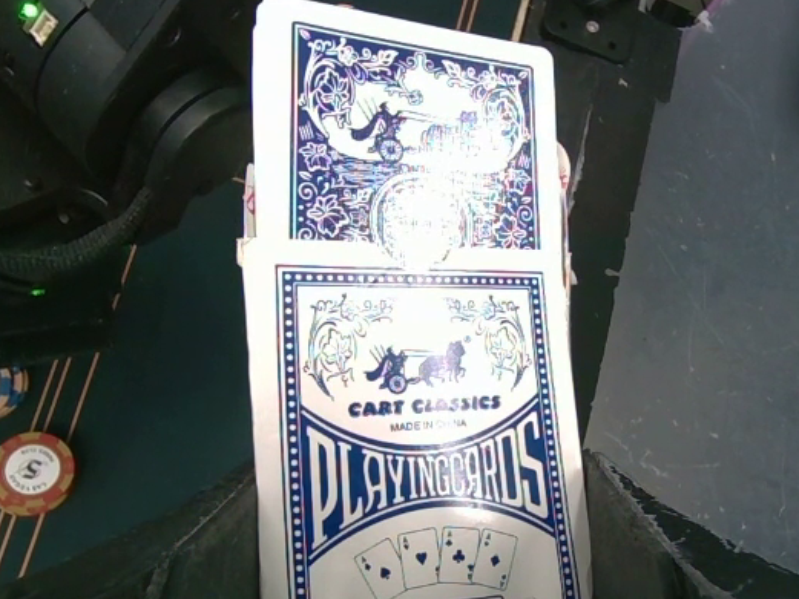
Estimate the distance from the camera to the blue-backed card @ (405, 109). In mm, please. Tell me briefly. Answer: Somewhere near 131 mm.
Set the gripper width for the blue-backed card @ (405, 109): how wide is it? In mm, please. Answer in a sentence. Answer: I'd say 61 mm.
